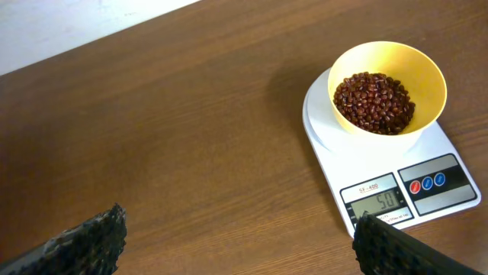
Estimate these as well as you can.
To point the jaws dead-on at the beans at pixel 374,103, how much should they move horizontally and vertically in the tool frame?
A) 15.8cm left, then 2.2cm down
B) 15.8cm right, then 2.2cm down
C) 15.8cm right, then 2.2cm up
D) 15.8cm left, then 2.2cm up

B) 15.8cm right, then 2.2cm down

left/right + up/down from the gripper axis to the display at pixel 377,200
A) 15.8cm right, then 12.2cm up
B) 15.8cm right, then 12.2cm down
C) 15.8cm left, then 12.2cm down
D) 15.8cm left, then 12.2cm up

B) 15.8cm right, then 12.2cm down

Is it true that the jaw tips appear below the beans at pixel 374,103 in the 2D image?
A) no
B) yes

B) yes

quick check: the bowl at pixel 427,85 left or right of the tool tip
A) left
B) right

B) right

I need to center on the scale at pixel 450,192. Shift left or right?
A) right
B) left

A) right

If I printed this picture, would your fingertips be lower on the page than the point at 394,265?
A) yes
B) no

B) no

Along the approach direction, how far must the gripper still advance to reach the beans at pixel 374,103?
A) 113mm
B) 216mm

B) 216mm

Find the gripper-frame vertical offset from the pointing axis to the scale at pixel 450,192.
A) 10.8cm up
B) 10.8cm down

B) 10.8cm down

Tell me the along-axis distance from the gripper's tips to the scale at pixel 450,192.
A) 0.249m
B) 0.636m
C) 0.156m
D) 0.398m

C) 0.156m

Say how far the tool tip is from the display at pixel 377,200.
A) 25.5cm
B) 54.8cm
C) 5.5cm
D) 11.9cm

A) 25.5cm

